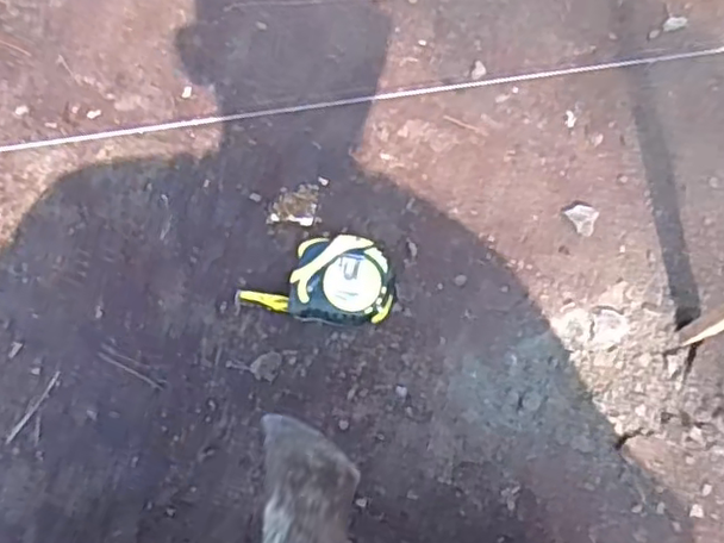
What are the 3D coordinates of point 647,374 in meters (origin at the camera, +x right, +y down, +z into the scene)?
(0.228, 0.082, 0.600)

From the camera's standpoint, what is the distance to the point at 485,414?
1.908 feet

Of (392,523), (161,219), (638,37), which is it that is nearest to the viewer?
(392,523)

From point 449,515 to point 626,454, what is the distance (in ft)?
0.480

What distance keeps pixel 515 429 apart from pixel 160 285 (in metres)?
0.304

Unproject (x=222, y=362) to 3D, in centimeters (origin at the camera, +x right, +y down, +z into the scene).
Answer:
(-11.1, 7.2, 59.1)

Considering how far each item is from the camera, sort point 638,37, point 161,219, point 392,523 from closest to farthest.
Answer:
point 392,523, point 161,219, point 638,37

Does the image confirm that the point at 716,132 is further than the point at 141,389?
Yes

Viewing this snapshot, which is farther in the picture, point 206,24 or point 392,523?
point 206,24

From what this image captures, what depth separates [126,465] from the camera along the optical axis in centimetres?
56.4

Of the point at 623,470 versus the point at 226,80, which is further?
the point at 226,80

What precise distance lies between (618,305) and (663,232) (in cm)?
7.9

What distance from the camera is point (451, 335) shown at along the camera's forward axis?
602mm

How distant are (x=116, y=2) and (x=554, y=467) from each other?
55.1cm

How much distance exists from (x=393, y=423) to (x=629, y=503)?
0.189m

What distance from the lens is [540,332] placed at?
0.603 metres

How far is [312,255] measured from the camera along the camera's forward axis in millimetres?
590

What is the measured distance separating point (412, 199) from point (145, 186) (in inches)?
8.89

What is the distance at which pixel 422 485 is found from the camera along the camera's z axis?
0.563 m

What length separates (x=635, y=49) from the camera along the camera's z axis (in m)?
0.696

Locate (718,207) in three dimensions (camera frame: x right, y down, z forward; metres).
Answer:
(0.306, -0.055, 0.644)

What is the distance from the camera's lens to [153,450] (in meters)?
0.567

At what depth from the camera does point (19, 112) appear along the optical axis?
63.8cm
